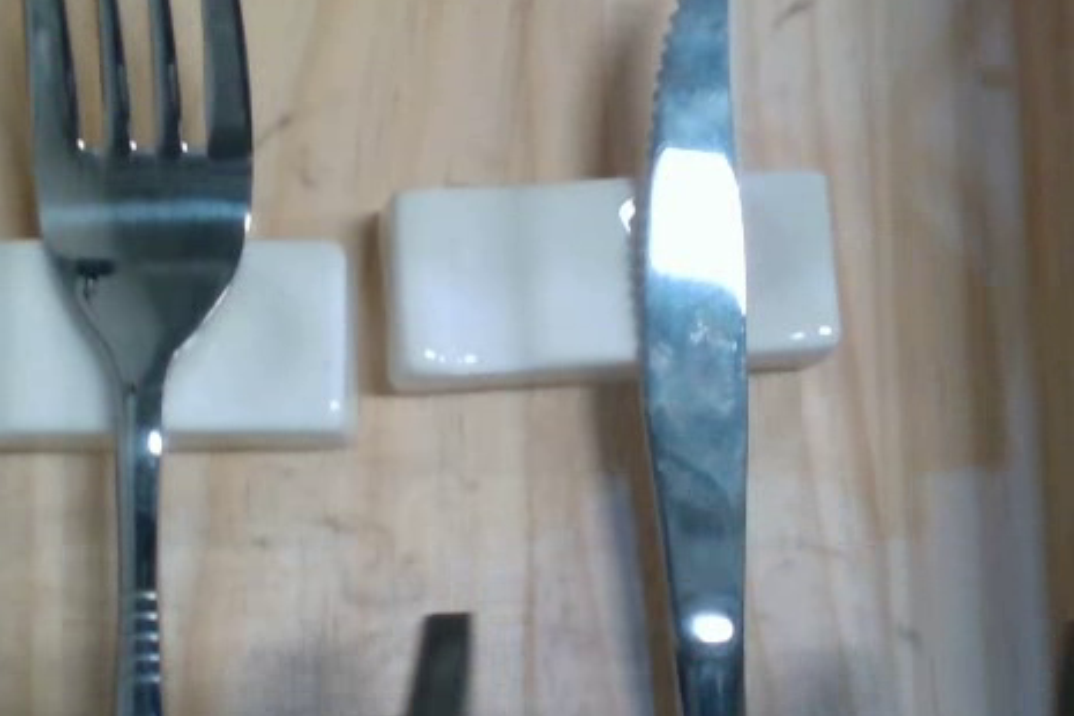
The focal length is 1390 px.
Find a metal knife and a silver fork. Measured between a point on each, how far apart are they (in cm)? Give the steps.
Metal knife: pixel (687, 215), depth ≈ 22.9 cm
Silver fork: pixel (144, 227), depth ≈ 21.4 cm
Difference across the image ≈ 8.5 cm
Depth difference = 22.9 − 21.4 = 1.5 cm
Total distance = √(difference across the image² + depth difference²) = √(8.5² + 1.5²) = 8.6 cm
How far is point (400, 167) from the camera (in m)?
0.241
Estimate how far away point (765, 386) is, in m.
0.244
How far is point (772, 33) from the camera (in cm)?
25.1
